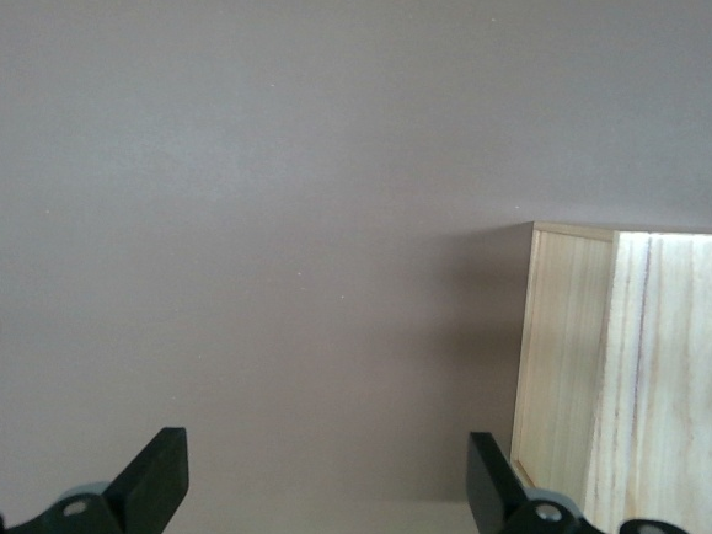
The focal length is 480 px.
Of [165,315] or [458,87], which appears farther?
[165,315]

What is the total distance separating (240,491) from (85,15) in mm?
667

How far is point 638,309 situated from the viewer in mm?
427

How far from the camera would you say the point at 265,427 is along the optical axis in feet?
2.19

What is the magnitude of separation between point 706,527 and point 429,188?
1.529 feet

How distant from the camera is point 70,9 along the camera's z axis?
599 millimetres

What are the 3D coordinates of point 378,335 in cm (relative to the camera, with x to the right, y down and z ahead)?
(3.0, 9.4, 65.0)

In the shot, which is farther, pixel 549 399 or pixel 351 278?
pixel 351 278

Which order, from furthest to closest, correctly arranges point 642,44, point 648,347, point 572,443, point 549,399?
point 642,44
point 549,399
point 572,443
point 648,347

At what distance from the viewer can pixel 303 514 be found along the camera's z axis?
0.69 m

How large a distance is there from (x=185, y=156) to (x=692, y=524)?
0.70 m

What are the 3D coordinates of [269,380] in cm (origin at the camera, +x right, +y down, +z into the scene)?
(-12.0, 15.9, 65.9)

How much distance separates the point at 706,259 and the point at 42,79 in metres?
0.77

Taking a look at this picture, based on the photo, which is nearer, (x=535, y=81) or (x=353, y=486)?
(x=535, y=81)

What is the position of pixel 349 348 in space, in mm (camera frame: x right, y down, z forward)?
(-8, 113, 653)

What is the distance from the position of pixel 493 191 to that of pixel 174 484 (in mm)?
562

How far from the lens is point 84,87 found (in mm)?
611

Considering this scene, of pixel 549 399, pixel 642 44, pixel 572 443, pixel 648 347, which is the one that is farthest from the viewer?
pixel 642 44

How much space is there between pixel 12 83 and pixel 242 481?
614mm

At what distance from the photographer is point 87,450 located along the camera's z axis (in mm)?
675

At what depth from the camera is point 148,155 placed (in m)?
0.62

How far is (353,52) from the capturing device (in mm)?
604

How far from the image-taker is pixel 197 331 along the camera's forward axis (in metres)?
0.65
